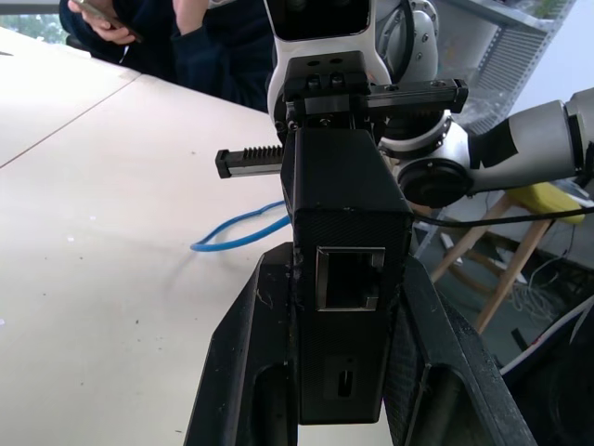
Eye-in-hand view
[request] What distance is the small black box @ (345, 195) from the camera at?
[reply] Maybe 69 mm.
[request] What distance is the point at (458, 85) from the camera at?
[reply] Maybe 138 mm.
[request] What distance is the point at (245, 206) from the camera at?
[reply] Maybe 404 mm.
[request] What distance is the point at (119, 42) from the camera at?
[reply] Maybe 721 mm.
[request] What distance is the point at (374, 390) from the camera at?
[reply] Maybe 78 mm.
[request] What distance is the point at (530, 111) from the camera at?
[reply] Maybe 290 mm.
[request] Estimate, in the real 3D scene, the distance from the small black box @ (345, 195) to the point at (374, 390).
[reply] Somewhere around 43 mm.
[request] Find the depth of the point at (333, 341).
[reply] Estimated at 74 mm.
